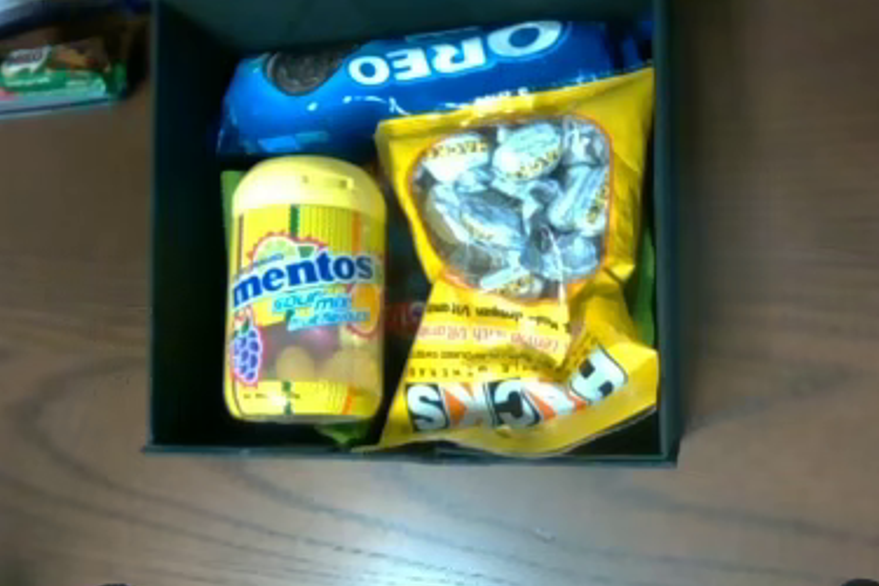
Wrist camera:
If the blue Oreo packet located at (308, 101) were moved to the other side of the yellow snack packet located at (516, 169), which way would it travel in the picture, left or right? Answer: right
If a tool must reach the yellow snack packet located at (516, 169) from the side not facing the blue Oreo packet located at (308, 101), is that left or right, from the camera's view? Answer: right
